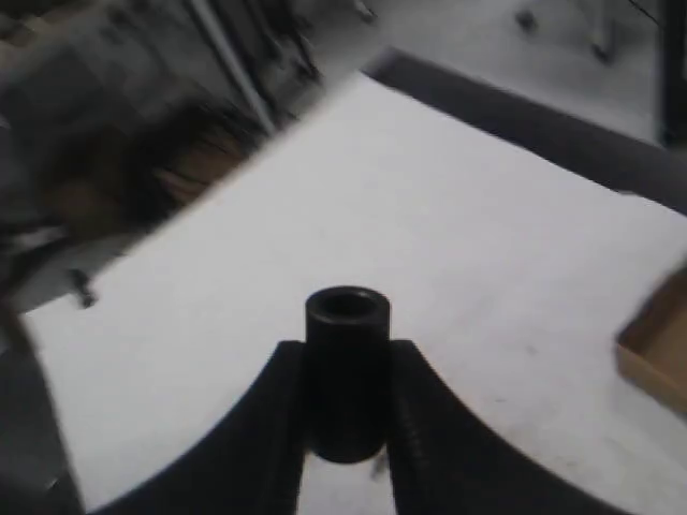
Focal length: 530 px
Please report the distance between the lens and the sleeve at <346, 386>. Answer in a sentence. Along the camera's viewing axis, the sleeve at <346, 386> is 0.105 metres out.
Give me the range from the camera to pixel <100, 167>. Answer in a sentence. The depth of pixel <100, 167> is 1.662 metres.
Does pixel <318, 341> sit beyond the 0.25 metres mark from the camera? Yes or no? no
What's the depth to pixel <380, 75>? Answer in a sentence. Seen from the camera, pixel <380, 75> lies at a depth of 0.625 metres.
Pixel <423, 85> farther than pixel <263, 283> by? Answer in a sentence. The difference in camera distance, pixel <423, 85> minus pixel <263, 283>, is 0.082 metres.
